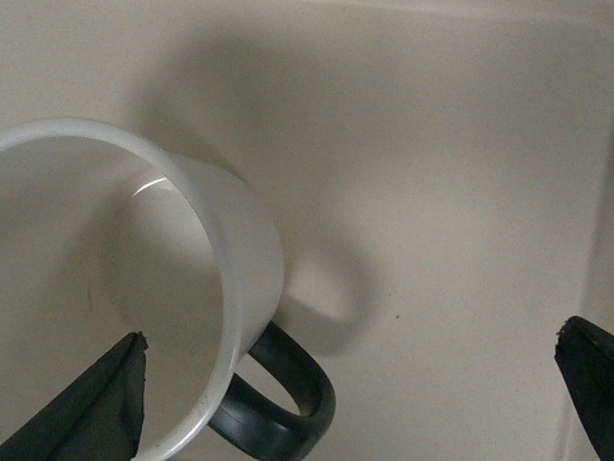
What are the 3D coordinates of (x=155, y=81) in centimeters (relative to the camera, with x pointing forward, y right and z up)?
(21.1, -6.4, 6.3)

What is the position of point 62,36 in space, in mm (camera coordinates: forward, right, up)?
(216, -108, 86)

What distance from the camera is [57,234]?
7.54 inches

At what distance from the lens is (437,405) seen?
0.665 ft

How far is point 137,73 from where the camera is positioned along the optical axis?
8.34 inches

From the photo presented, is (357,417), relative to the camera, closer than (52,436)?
No

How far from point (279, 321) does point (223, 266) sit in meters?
0.088

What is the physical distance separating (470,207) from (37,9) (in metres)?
0.205

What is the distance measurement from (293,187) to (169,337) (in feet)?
0.270

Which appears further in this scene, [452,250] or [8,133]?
[452,250]

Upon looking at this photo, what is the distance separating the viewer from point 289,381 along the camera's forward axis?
0.607 feet

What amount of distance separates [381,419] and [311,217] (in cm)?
8.6

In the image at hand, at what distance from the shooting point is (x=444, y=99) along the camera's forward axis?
7.81 inches

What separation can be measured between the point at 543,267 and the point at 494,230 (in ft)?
0.076

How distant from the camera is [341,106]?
7.96 inches

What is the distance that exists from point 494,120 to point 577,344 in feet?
0.402

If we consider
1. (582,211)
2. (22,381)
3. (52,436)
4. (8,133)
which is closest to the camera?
(52,436)

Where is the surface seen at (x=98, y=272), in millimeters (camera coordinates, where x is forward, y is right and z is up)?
(216, -90, -18)

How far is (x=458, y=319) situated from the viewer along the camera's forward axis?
20.0 centimetres

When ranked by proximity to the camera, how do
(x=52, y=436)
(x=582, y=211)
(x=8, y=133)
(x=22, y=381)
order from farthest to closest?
(x=582, y=211) > (x=22, y=381) > (x=8, y=133) > (x=52, y=436)

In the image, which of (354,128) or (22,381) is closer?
(22,381)

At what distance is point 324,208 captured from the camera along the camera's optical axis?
0.671 ft

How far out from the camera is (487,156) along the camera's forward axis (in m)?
0.198
